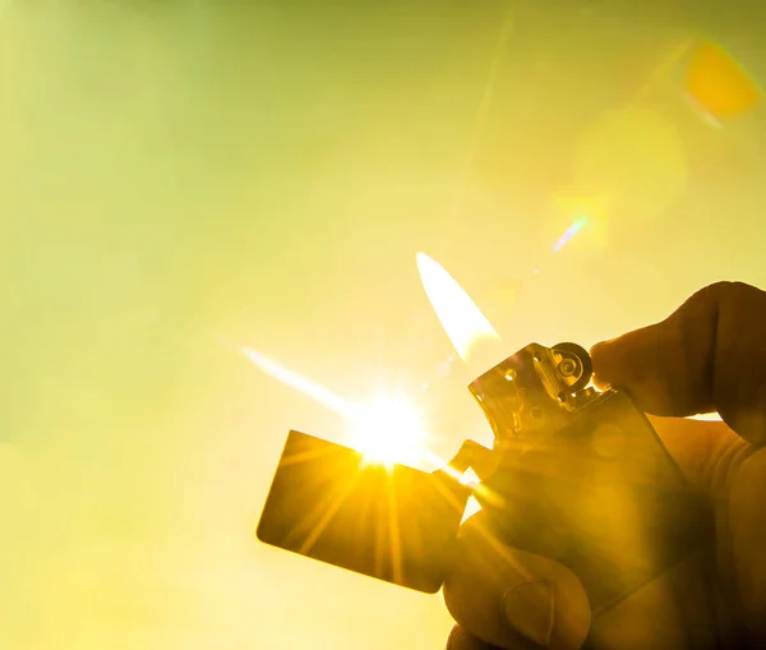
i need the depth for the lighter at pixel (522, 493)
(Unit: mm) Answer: It's roughly 125 mm from the lens.
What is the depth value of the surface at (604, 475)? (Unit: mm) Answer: I'd say 124 mm.
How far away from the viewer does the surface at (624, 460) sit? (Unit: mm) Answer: The depth is 125 mm.
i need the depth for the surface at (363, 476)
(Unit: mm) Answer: Close to 123 mm.
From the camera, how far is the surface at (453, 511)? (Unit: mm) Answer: Close to 125 mm.
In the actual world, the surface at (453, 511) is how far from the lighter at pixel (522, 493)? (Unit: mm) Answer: About 13 mm apart.
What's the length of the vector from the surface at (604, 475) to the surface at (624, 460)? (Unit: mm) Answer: ~5 mm
